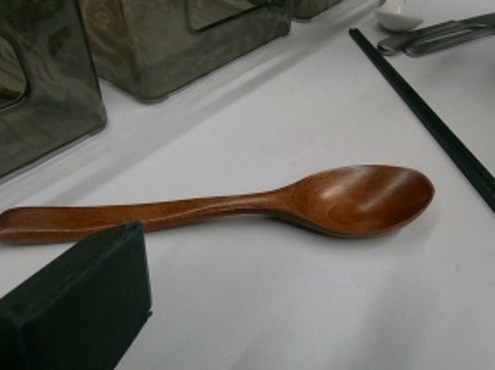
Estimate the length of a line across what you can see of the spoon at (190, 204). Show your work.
True size ≈ 17.6 cm
Opposite edges: (17, 208), (430, 199)
Size in pixels = √((430 − 17)² + (208 − 199)²) = 413 px
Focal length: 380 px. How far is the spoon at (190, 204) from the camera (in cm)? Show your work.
Distance = focal length × true size / size in pixels = 380 × 17.6 / 413 = 16.2 cm
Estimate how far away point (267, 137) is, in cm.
21.6
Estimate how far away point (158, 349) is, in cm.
13.2
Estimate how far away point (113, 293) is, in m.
0.07
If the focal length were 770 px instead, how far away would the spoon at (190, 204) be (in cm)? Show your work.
Distance = focal length × true size / size in pixels = 770 × 17.6 / 413 = 32.8 cm
